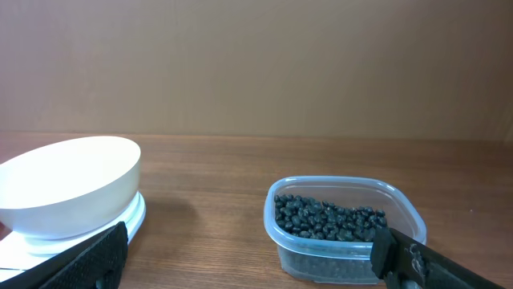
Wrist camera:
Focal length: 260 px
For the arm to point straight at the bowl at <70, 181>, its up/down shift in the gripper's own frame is 0.14 m down.
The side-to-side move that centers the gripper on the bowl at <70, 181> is 0.27 m to the left.
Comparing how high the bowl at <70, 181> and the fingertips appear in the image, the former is higher.
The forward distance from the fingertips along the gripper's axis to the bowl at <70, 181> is 0.25 m.
